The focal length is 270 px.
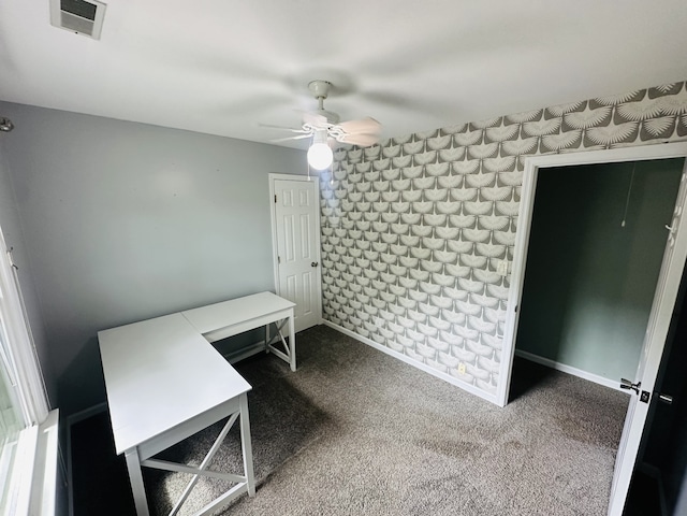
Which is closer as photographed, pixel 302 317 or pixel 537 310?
pixel 537 310

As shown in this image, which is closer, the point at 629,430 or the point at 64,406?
the point at 629,430

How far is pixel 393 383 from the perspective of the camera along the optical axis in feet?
8.84

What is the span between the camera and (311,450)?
6.39ft

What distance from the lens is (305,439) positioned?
204 cm

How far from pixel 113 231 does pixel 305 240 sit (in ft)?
6.27

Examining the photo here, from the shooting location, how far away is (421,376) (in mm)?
2797

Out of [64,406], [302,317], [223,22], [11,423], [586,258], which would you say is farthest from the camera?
[302,317]

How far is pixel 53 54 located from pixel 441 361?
11.0 ft

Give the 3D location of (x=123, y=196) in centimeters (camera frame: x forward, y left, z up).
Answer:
(220, 176, 49)

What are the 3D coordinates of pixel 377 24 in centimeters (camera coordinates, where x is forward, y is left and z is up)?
(104, -13, 88)

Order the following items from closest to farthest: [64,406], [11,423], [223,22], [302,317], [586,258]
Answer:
[223,22] < [11,423] < [64,406] < [586,258] < [302,317]

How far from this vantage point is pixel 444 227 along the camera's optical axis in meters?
2.51

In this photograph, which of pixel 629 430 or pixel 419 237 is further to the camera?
pixel 419 237

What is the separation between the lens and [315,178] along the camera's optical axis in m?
3.51

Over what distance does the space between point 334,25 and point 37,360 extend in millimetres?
2251

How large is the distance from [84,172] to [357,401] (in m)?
2.82

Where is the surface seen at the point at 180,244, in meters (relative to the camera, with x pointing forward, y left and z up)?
(2.54, 1.50, 0.12)

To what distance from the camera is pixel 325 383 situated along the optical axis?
2.69m

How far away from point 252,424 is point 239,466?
357 millimetres

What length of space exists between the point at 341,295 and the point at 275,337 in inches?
38.5

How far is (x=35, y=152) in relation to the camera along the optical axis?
1839 mm

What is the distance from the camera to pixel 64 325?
2041 mm
